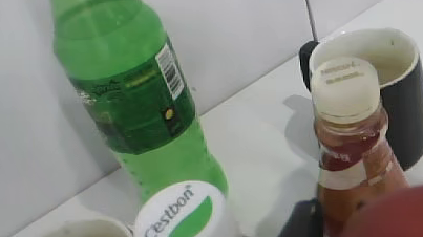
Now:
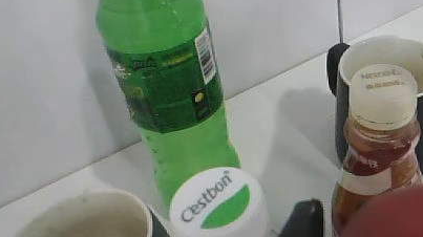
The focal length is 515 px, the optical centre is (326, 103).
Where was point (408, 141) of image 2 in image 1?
[377, 130]
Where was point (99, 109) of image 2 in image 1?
[77, 138]
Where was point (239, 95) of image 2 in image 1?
[218, 107]
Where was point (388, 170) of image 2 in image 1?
[361, 162]
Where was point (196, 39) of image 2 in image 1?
[157, 56]
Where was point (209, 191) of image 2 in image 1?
[171, 207]
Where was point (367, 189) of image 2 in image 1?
[343, 183]
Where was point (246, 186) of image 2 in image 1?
[208, 197]
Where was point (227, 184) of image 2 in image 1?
[189, 197]
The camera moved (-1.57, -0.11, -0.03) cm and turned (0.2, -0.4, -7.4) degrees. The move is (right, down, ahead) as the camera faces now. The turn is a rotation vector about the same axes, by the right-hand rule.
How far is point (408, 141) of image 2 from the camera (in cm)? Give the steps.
Match in image 1: (377, 130)
Lens distortion: small
Without the rotation = (377, 130) rotated by (-0.2, 0.4, 7.4) degrees = (377, 138)
Parallax in x = 377 - 408 = -31 px
Pixels from centre = 377 - 326 = 51 px
Depth = (focal length × move right - pixels from centre × move ahead) / parallax = (515 × (-1.57) - 51 × (-0.03)) / (-31) = (-808.55 - (-1.53)) / (-31) = -807.02 / (-31) = 26.0 cm
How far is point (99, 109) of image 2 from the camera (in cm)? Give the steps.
Match in image 1: (77, 138)
Lens distortion: small
Without the rotation = (77, 138) rotated by (-0.2, 0.4, 7.4) degrees = (79, 108)
Parallax in x = 79 - 99 = -20 px
Pixels from centre = 79 - 326 = -247 px
Depth = (focal length × move right - pixels from centre × move ahead) / parallax = (515 × (-1.57) - (-247) × (-0.03)) / (-20) = (-808.55 - 7.41) / (-20) = -815.96 / (-20) = 40.8 cm
